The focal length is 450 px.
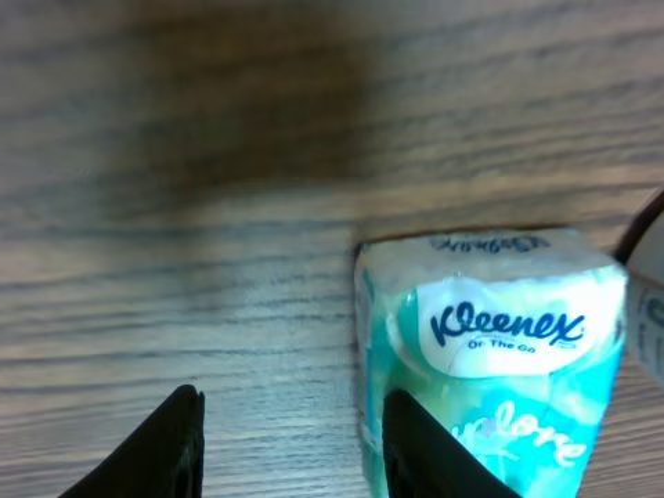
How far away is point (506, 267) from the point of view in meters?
0.10

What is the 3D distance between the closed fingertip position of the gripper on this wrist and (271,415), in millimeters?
38

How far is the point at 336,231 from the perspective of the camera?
0.10 meters

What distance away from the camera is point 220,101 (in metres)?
0.09

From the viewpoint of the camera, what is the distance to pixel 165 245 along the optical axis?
0.330ft

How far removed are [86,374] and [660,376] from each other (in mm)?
143

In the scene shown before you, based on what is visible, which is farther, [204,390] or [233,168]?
[204,390]

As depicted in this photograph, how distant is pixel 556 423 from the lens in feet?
0.33

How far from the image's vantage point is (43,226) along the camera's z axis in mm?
94

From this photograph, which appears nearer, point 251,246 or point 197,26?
point 197,26

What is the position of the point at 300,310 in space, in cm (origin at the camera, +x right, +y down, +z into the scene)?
(-0.8, 1.6, 11.3)

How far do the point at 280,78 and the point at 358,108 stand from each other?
17 millimetres

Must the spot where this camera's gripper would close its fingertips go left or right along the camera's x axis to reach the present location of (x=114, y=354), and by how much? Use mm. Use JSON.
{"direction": "left", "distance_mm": 50}

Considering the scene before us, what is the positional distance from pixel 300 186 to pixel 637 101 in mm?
76

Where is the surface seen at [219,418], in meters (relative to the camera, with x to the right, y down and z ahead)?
(-0.032, 0.048, 0.126)

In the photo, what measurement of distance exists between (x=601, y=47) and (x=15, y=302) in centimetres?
14.1

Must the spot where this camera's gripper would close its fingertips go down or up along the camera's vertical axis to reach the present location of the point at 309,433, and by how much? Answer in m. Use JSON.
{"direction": "down", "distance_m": 0.021}

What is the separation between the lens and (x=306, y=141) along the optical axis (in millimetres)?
95

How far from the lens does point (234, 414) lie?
126 millimetres

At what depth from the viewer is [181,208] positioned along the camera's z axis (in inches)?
3.82

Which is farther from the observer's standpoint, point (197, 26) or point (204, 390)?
point (204, 390)

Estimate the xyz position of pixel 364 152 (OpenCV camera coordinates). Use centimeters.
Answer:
(0.7, -2.1, 9.8)

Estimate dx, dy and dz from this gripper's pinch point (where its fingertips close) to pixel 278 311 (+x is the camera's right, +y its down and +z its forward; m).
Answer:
(-0.008, -0.019, 0.018)
